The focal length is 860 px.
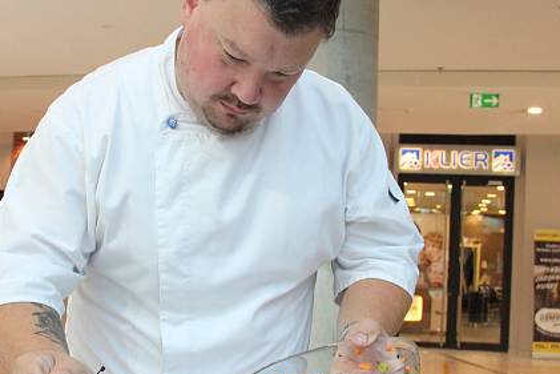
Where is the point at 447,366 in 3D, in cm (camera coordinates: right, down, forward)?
(197, 213, 1035)

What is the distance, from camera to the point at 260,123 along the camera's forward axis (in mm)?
1517

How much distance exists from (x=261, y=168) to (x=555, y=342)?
11.4 meters

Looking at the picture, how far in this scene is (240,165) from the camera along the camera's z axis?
1.51 m

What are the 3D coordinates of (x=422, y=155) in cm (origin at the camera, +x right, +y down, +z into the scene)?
(199, -44, 1251)

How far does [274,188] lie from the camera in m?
1.51

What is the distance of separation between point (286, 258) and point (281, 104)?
10.4 inches

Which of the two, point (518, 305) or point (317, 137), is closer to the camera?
point (317, 137)

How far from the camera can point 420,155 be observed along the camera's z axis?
12506mm

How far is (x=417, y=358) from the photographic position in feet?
3.90

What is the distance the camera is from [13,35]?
24.8 feet

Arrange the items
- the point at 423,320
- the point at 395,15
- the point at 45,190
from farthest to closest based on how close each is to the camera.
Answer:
the point at 423,320 > the point at 395,15 > the point at 45,190

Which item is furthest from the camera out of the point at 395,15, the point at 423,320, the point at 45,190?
the point at 423,320

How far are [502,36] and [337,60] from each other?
9.50 feet

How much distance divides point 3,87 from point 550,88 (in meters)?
5.90

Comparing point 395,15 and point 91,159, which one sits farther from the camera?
point 395,15

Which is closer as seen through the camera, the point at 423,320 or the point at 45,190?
the point at 45,190

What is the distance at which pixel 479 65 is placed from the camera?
8619 millimetres

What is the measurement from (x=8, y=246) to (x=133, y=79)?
1.25ft

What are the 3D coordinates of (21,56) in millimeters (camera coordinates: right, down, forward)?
(-2548, -1293, 8442)

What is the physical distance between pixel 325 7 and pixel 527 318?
12185 mm

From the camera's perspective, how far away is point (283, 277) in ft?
4.96

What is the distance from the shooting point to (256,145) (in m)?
1.53
